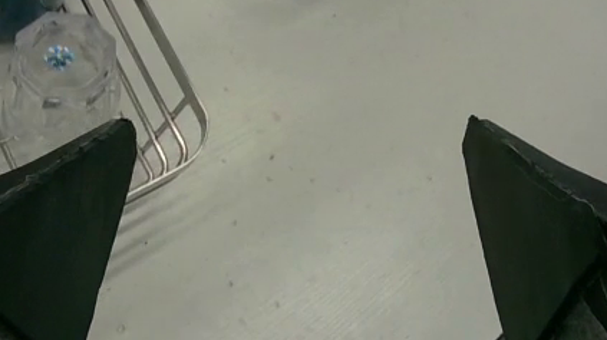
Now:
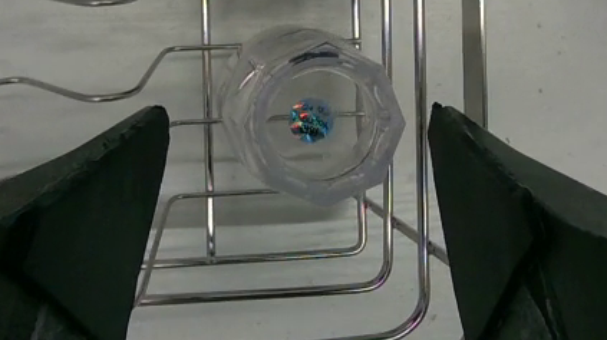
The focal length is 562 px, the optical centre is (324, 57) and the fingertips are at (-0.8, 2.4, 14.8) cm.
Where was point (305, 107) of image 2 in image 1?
[50, 50]
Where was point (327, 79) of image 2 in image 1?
[57, 28]
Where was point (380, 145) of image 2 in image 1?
[106, 59]
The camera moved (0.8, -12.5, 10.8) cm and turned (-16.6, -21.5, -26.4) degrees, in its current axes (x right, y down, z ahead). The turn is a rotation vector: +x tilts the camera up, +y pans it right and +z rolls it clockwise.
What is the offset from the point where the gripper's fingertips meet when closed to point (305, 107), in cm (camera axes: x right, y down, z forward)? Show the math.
In image 1: (50, 50)
Lens distortion: small
Without the rotation = (50, 50) rotated by (16.6, 21.5, 26.4) degrees = (331, -179)
Shift in y = -179 - 107 = -286 px
Pixels from centre = -179 - 57 = -236 px
Depth = (focal length × move down - pixels from centre × move ahead) / shift = (562 × (-12.5) - (-236) × 10.8) / (-286) = (-7025 - (-2548.8)) / (-286) = -4476.2 / (-286) = 15.7 cm
Right of the camera = (x - centre x) × depth / focal length = (305 - 324) × 15.7 / 562 = -0.5 cm
Down from the camera = (y - centre y) × depth / focal length = (107 - 57) × 15.7 / 562 = 1.4 cm
Offset = (right, down, depth) - fingertips = (-0.5, 1.4, 15.7) - (-0.8, 2.4, 14.8) = (0.3, -1.0, 0.9) cm
Between the fingers? maybe
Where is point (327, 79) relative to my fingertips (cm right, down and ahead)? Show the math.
In image 1: (57, 28)
Lens distortion: small
Without the rotation = (57, 28) rotated by (16.6, 21.5, 26.4) degrees = (345, -198)
Shift in y = -198 - 79 = -277 px
Pixels from centre = -198 - 57 = -255 px
Depth = (focal length × move down - pixels from centre × move ahead) / shift = (562 × (-12.5) - (-255) × 10.8) / (-277) = (-7025 - (-2754)) / (-277) = -4271 / (-277) = 15.4 cm
Right of the camera = (x - centre x) × depth / focal length = (327 - 324) × 15.4 / 562 = 0.1 cm
Down from the camera = (y - centre y) × depth / focal length = (79 - 57) × 15.4 / 562 = 0.6 cm
Offset = (right, down, depth) - fingertips = (0.1, 0.6, 15.4) - (-0.8, 2.4, 14.8) = (0.9, -1.8, 0.6) cm
Between the fingers? no
